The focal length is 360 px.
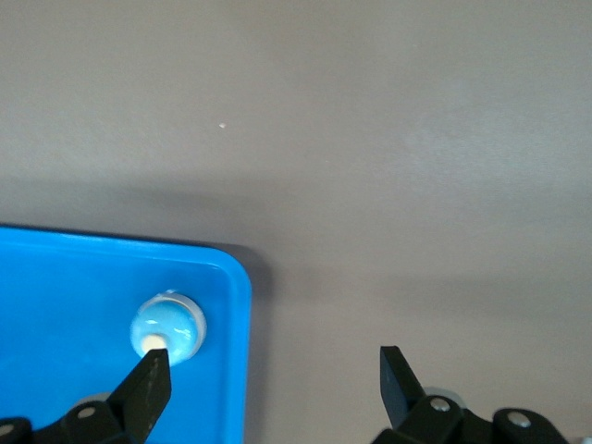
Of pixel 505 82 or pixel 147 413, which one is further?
pixel 505 82

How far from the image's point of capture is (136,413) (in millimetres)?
118

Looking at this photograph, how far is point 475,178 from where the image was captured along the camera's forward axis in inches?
11.95

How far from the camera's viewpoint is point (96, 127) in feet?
1.057

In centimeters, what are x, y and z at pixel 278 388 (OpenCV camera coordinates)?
(-1.9, 16.0, 34.4)

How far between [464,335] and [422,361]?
0.148ft

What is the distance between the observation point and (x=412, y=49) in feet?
0.962

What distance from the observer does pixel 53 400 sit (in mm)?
363

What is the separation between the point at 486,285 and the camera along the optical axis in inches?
12.40

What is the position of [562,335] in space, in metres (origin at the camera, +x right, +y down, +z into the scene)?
(0.236, 0.100, 0.316)

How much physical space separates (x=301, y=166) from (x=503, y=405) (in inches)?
11.36

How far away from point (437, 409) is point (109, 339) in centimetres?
34.0

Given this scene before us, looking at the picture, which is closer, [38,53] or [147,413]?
[147,413]

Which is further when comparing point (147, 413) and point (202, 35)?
point (202, 35)

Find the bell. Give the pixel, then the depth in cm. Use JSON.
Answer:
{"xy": [166, 327], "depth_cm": 30.6}

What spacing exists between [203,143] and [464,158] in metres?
0.227

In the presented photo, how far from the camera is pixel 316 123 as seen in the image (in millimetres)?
307

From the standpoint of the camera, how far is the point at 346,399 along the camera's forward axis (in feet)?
1.116

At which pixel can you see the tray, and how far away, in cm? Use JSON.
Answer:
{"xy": [83, 304], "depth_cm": 34.5}
